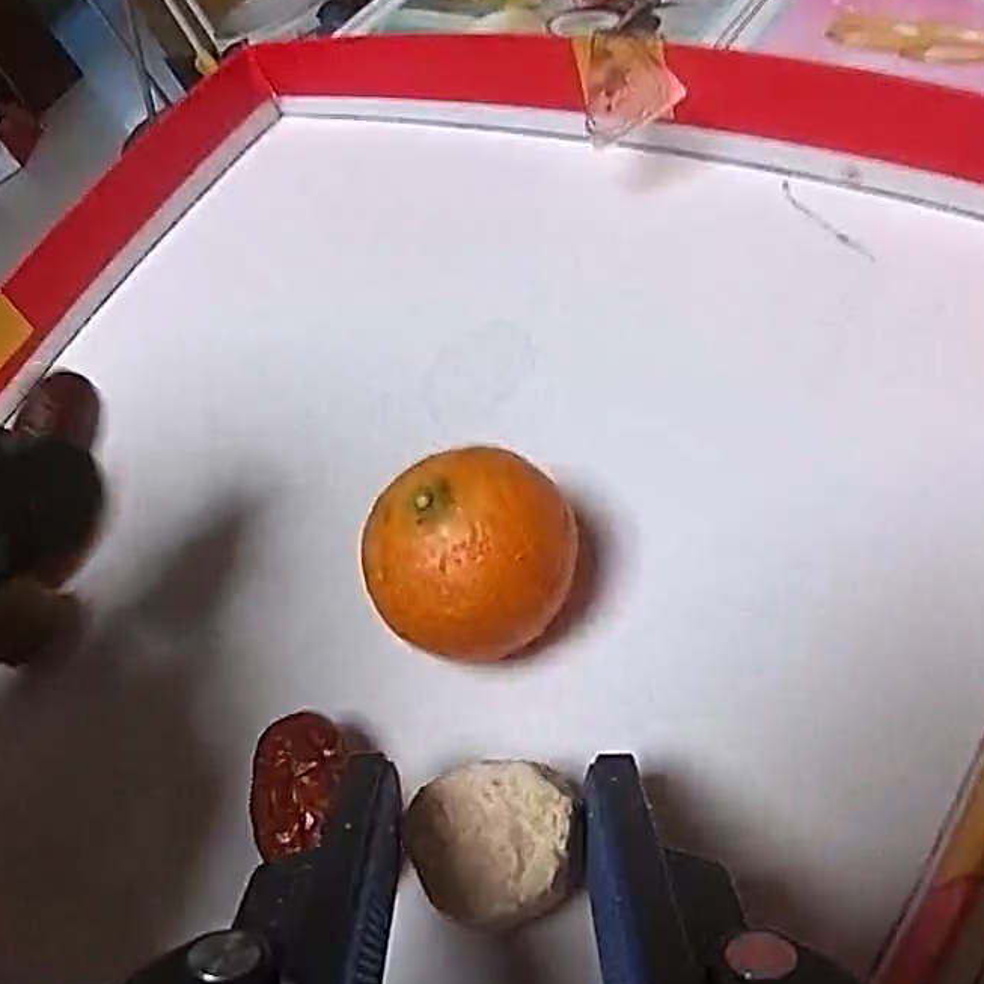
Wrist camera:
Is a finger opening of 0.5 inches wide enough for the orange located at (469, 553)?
No.

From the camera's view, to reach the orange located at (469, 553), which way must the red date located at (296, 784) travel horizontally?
Right.

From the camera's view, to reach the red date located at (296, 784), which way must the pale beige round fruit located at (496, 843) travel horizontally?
Left.

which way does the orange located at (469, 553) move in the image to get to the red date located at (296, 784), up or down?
Down.

